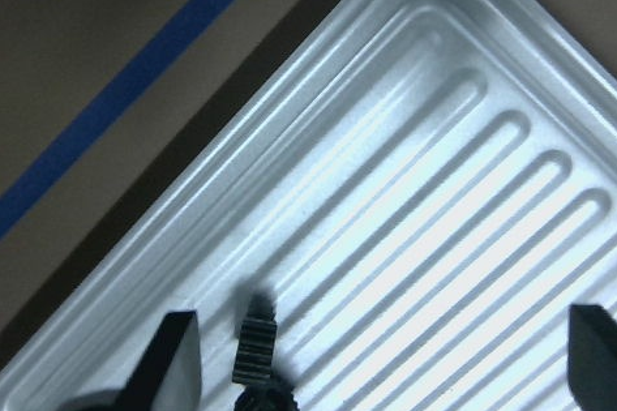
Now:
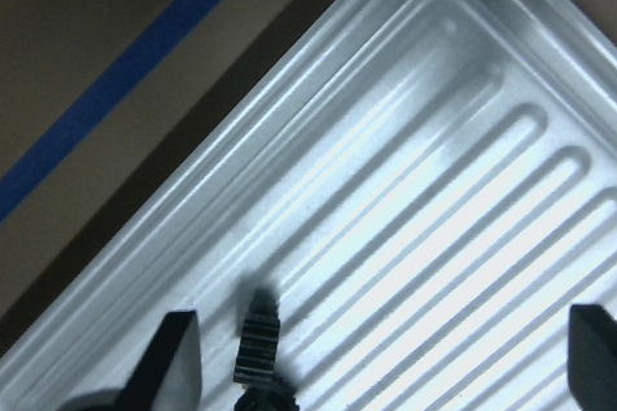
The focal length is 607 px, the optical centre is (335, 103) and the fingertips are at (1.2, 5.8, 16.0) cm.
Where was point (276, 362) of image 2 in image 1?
[274, 361]
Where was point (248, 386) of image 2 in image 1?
[247, 385]
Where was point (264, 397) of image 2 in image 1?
[263, 394]
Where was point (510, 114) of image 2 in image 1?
[495, 120]
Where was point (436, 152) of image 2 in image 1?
[425, 157]
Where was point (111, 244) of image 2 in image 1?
[113, 252]
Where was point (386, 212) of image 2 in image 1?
[378, 215]
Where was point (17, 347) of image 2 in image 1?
[25, 351]
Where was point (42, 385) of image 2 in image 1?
[49, 386]
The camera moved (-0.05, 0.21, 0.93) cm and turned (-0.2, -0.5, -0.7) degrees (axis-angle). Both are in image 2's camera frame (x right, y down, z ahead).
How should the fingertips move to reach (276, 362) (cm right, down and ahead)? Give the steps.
Same point in image 1: (274, 361)
Lens distortion: small
With the camera's turn undone = (274, 361) rotated by (0.2, 0.5, 0.7) degrees = (276, 358)
Parallax in y = 358 - 362 = -4 px, too small to triangulate
Estimated depth ≈ 21.0 cm
Right of the camera = (x - centre x) × depth / focal length = (276 - 335) × 21.0 / 607 = -2.0 cm
Down from the camera = (y - centre y) × depth / focal length = (362 - 103) × 21.0 / 607 = 9.0 cm
From the fingertips = (right, down, depth) - fingertips = (-2.0, 9.0, 21.0) - (1.2, 5.8, 16.0) = (-3.2, 3.2, 5.0) cm
Is that point where the fingertips would close? no
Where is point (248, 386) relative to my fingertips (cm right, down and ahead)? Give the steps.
Same point in image 1: (247, 385)
Lens distortion: small
With the camera's turn undone = (247, 385) rotated by (0.2, 0.5, 0.7) degrees = (249, 381)
Parallax in y = 381 - 386 = -5 px, too small to triangulate
Estimated depth ≈ 20.6 cm
Right of the camera = (x - centre x) × depth / focal length = (248 - 335) × 20.6 / 607 = -3.0 cm
Down from the camera = (y - centre y) × depth / focal length = (386 - 103) × 20.6 / 607 = 9.6 cm
From the fingertips = (right, down, depth) - fingertips = (-3.0, 9.6, 20.6) - (1.2, 5.8, 16.0) = (-4.2, 3.8, 4.6) cm
Is that point where the fingertips would close? no
